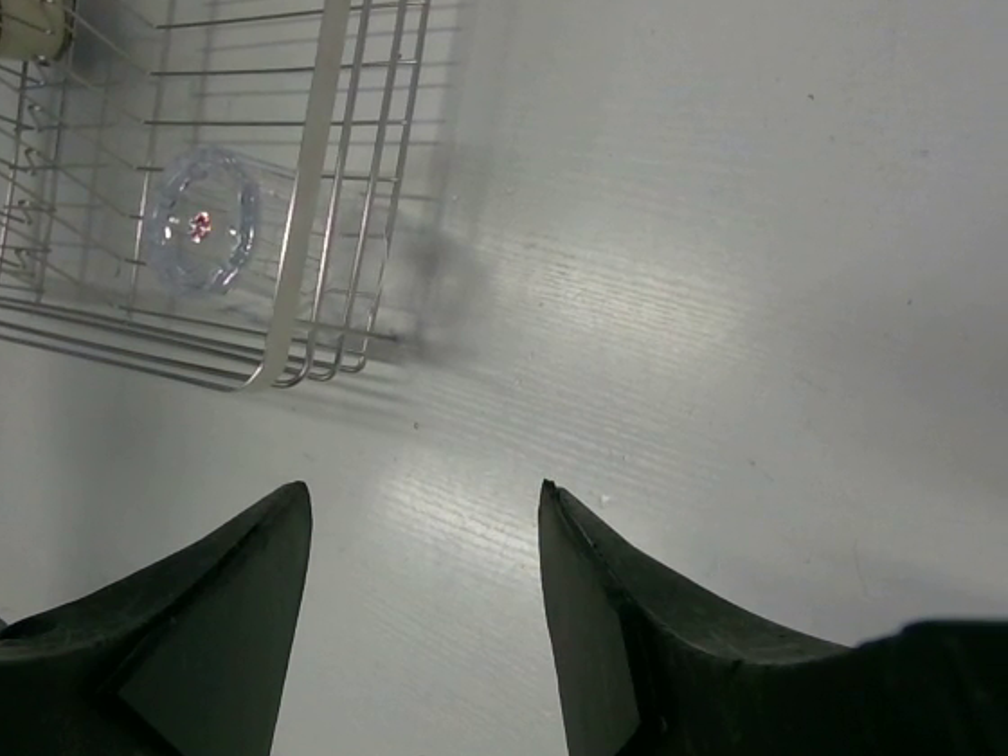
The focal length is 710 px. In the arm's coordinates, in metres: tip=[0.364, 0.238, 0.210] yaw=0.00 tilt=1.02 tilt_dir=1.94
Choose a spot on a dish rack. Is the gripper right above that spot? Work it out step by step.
Dish rack: pixel (294, 76)
Going straight down, the gripper lands at: (663, 469)
Offset right in the image ≈ -0.216 m
Offset up in the image ≈ 0.237 m
Image right, in the arm's axes = (cos(yaw), sin(yaw)) = (cos(0.00), sin(0.00)) = (1.000, 0.000)
Image up, in the arm's axes = (-sin(yaw), cos(yaw)) = (0.000, 1.000)
Move = offset right * image right + offset up * image up = -0.216 * (1.000, 0.000) + 0.237 * (0.000, 1.000) = (-0.216, 0.237) m
New position = tip + move = (0.364, 0.238) + (-0.216, 0.237) = (0.148, 0.475) m
Length of the move = sqrt((-0.216)^2 + 0.237^2) = 0.321 m
Lined up (within 0.02 m)? 0.321 >= 0.02, so no
